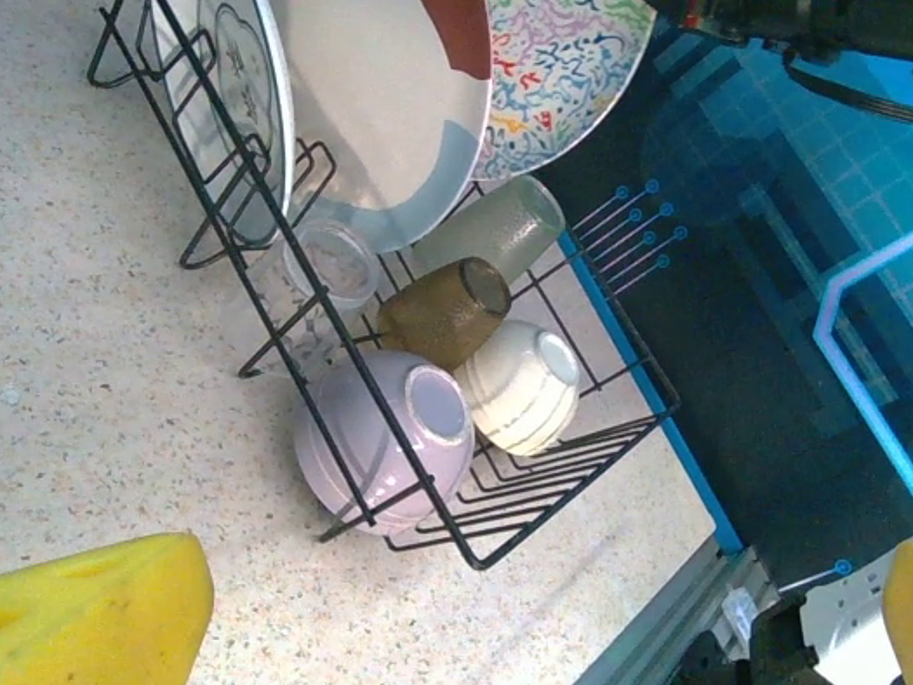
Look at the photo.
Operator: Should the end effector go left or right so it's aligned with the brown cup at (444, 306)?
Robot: left
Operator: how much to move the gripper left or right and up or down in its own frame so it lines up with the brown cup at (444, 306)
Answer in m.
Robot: 0.069m to the left, then 0.128m down
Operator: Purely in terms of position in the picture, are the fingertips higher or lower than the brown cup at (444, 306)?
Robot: lower
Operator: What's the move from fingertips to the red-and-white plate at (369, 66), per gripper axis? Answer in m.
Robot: 0.112m to the left, then 0.025m up, then 0.383m forward
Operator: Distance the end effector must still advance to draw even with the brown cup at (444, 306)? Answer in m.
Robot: roughly 0.354m
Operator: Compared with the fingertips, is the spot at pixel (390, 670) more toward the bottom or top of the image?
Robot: bottom
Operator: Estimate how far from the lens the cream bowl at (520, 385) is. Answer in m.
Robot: roughly 0.510m
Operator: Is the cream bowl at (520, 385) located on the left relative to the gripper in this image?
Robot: yes
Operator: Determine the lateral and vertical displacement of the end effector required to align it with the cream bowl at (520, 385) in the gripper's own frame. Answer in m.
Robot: 0.018m to the left, then 0.198m down
